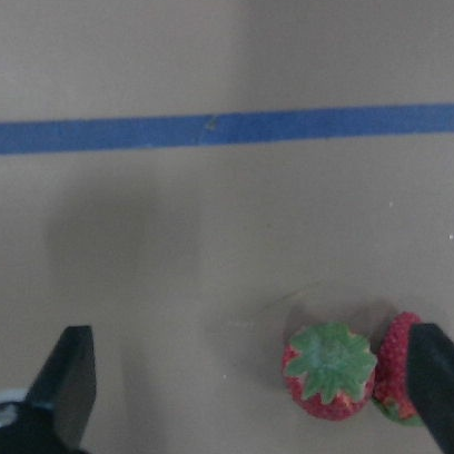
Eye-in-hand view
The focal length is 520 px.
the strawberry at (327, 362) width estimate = 29 millimetres
